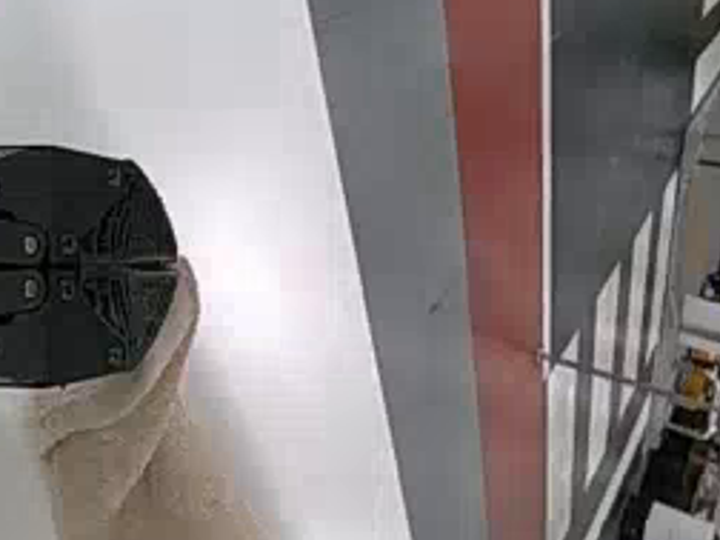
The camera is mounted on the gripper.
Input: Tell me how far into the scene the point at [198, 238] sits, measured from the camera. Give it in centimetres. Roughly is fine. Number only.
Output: 47
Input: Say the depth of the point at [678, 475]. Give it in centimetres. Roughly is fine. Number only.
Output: 828
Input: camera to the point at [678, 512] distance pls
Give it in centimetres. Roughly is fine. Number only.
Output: 753
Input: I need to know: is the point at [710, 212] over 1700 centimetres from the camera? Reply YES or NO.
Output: NO.
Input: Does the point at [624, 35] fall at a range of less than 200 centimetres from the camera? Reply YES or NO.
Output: NO.
